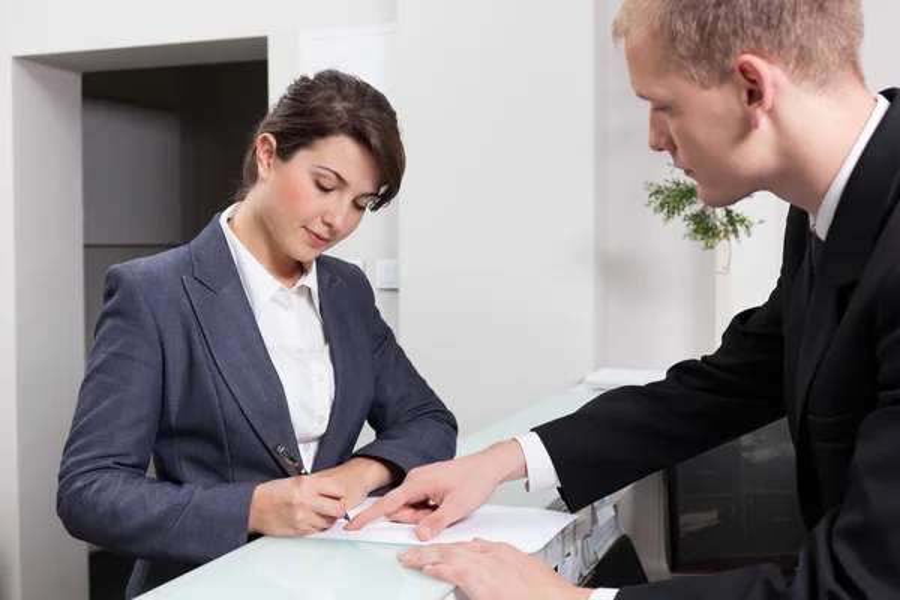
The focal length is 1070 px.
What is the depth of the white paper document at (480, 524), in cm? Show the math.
Endpoints: (310, 538), (576, 516)
True size ~ 34.8 cm
Size in pixels = sqrt((576 - 310)**2 + (538 - 516)**2) = 267 px
Distance = focal length * true size / size in pixels = 1070 * 34.8 / 267 = 139.5 cm
